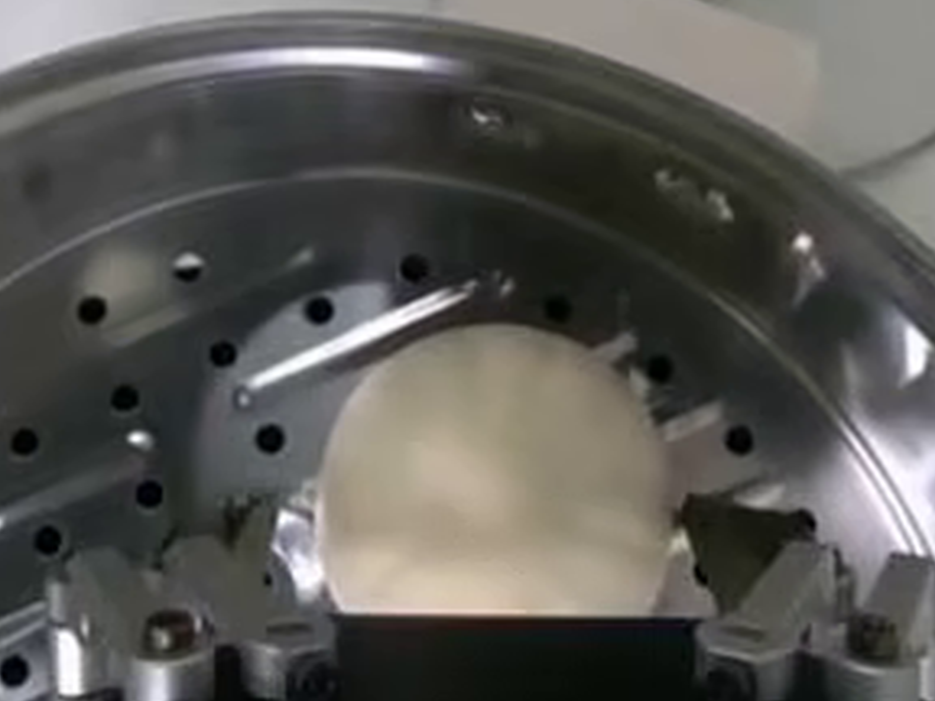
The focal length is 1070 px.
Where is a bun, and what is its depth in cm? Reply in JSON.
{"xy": [482, 485], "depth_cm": 20.7}
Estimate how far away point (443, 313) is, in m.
0.252
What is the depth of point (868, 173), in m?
0.413
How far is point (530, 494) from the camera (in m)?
0.216
